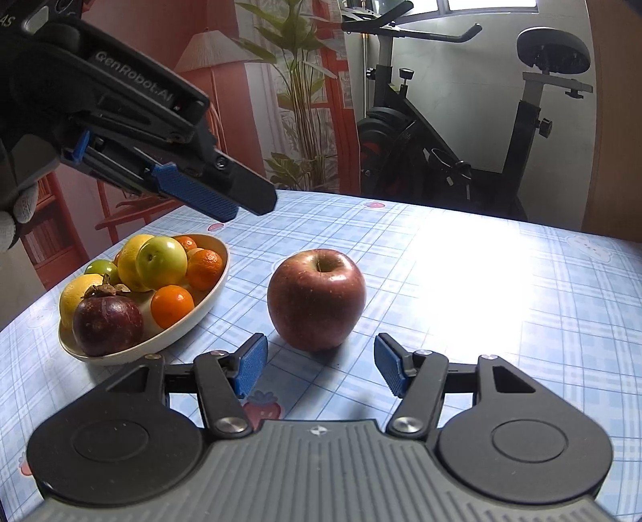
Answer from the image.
**Question:** To move the view from the red apple over to the dark mangosteen, should the frame pan left or right?
**Answer:** Left.

**Question:** If the image were wrongly displayed as its mirror image, which way would one look from the dark mangosteen to find the red apple, left or right?
**Answer:** Left.

